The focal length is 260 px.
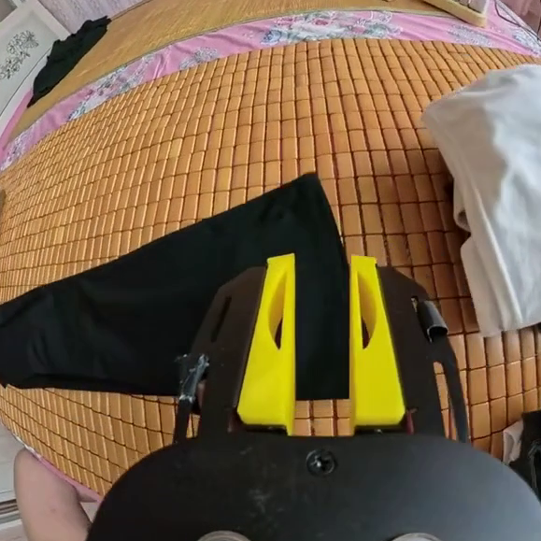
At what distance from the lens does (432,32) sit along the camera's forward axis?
11.74 inches

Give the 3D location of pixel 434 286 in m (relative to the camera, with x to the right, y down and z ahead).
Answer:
(0.153, 0.017, 0.213)

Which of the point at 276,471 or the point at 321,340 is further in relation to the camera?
the point at 321,340

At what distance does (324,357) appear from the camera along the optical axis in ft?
0.739

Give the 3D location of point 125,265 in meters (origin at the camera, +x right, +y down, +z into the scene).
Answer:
(-0.189, -0.004, 0.319)

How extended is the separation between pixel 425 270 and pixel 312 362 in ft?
0.453

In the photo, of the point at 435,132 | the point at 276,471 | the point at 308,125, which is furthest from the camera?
the point at 308,125

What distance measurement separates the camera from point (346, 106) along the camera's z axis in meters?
0.291

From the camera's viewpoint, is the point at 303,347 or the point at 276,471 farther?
the point at 303,347

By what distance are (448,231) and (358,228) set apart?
0.312 ft

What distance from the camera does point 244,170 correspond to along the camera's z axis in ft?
1.006

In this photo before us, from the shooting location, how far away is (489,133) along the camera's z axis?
0.132 meters

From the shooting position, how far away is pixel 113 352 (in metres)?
0.294

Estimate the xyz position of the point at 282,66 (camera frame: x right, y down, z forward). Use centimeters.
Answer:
(0.5, -33.0, 35.0)

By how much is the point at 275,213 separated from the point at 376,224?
10.7 cm

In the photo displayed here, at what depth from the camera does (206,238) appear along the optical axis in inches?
11.51

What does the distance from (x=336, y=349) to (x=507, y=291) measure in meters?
0.152

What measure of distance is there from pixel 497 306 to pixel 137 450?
0.401 m

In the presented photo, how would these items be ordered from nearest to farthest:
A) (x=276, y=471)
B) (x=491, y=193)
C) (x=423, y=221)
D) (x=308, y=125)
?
1. (x=276, y=471)
2. (x=491, y=193)
3. (x=423, y=221)
4. (x=308, y=125)

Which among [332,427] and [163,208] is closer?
[332,427]

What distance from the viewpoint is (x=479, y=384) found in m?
0.177

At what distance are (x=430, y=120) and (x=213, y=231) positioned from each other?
0.822ft

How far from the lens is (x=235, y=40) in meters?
0.408
